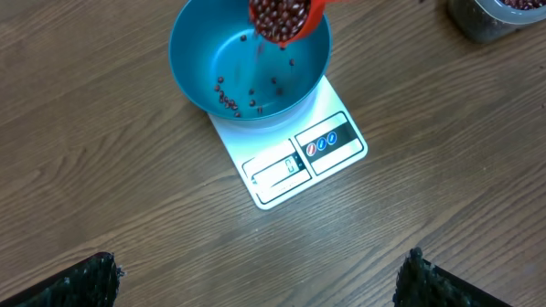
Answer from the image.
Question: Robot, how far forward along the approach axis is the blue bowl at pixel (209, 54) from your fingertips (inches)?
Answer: around 12.3 in

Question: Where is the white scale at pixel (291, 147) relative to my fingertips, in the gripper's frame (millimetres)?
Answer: right 35 mm, then down 67 mm, then forward 262 mm

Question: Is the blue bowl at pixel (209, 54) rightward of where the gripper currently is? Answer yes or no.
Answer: no

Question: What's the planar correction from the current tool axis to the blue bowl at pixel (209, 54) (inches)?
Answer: left 2.5 in, then up 1.4 in

